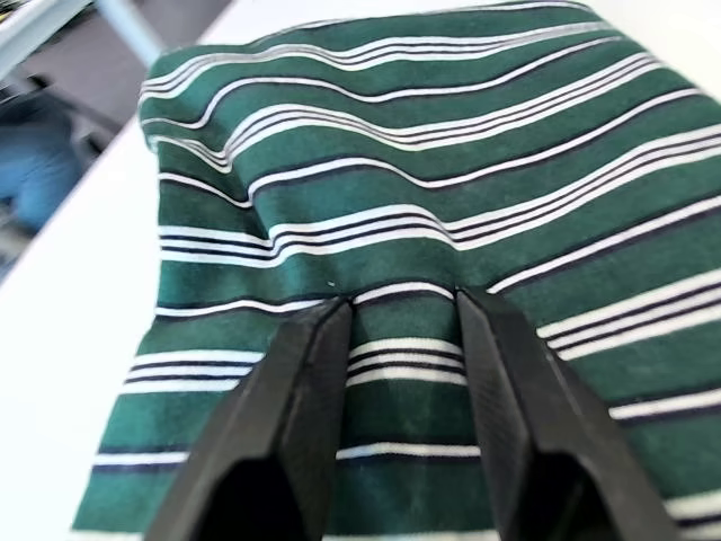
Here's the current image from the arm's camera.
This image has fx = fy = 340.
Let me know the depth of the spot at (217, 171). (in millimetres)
About 122mm

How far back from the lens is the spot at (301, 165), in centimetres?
About 11.5cm

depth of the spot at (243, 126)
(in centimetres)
About 13.8cm

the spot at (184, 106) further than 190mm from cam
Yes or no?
No

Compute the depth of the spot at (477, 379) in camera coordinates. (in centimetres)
About 7.4cm

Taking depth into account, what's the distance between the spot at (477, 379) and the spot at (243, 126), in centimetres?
About 13.0cm

